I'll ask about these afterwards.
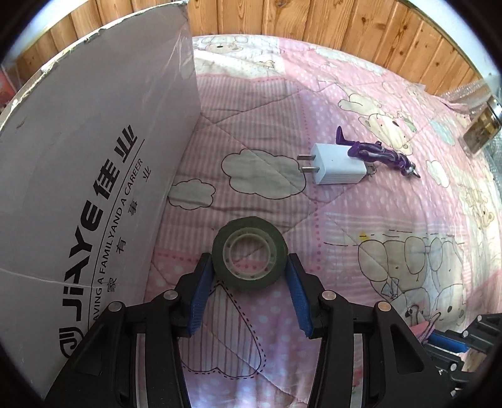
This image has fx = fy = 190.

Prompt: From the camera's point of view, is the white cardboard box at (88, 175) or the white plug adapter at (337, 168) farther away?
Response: the white plug adapter

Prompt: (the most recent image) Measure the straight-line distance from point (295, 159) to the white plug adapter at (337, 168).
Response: 3.8 centimetres

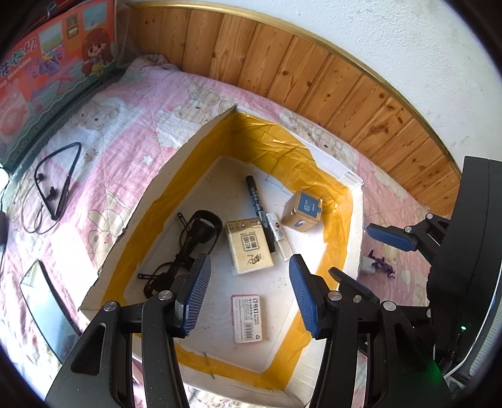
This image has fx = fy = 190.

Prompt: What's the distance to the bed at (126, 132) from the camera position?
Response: 30.9 centimetres

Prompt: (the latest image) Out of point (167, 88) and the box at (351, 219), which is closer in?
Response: the box at (351, 219)

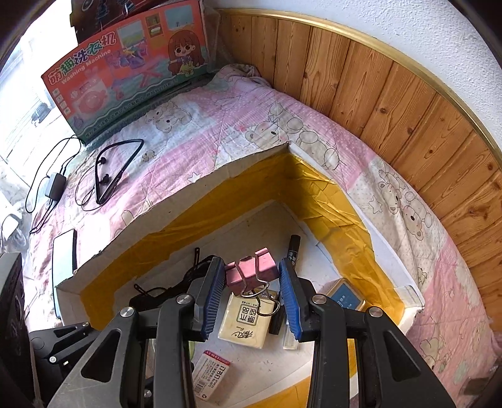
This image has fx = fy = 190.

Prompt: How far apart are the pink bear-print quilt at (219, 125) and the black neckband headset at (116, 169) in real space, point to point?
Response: 23.8 centimetres

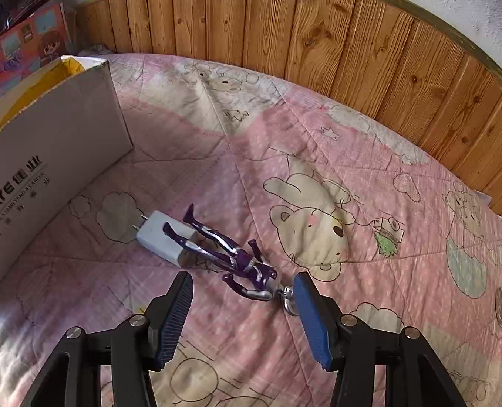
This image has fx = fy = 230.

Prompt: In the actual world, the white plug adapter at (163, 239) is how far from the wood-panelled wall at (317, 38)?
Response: 36.9 centimetres

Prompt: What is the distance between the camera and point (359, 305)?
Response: 16.3 centimetres

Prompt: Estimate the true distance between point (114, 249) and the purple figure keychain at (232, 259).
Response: 10.9 centimetres

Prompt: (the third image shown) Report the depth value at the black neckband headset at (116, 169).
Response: 32.4 centimetres

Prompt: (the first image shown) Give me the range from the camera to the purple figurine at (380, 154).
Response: 13.6 centimetres

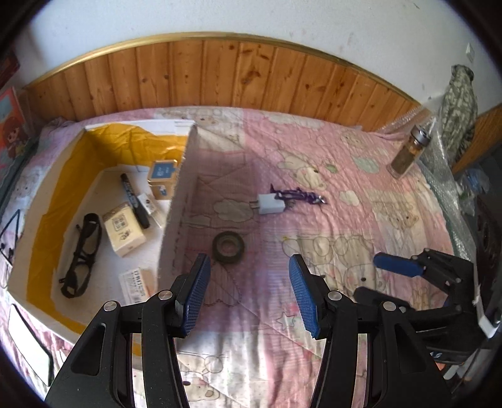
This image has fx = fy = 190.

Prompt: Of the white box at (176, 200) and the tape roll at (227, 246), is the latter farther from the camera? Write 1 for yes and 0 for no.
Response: 1

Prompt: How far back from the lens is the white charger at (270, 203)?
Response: 31.9 centimetres

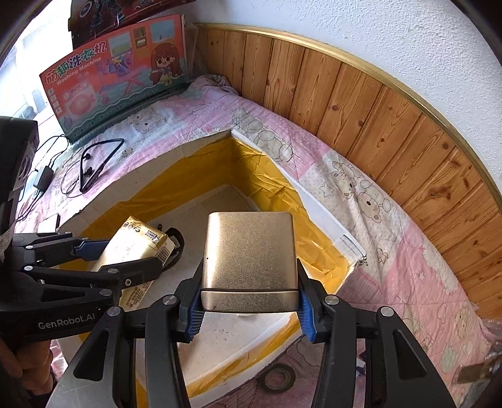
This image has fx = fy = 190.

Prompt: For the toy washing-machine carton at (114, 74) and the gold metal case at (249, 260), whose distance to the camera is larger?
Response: the toy washing-machine carton

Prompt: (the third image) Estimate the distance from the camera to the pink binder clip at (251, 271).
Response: 11.4 centimetres

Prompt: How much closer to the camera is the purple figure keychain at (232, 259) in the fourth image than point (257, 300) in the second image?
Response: 8.7 centimetres

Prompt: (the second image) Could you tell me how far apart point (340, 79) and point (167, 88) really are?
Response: 42.4 centimetres

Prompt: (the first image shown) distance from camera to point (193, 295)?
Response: 7.8 centimetres

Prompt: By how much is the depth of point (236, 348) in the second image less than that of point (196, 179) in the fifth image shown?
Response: 11.1 centimetres

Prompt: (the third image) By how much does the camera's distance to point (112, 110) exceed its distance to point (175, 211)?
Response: 22.2 centimetres

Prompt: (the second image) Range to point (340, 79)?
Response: 35.2 centimetres

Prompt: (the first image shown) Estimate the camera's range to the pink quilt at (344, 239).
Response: 13.2 centimetres

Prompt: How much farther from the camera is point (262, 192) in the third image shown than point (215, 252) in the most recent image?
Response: 15.4 centimetres

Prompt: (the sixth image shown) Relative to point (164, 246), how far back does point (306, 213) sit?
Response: 6.2 centimetres

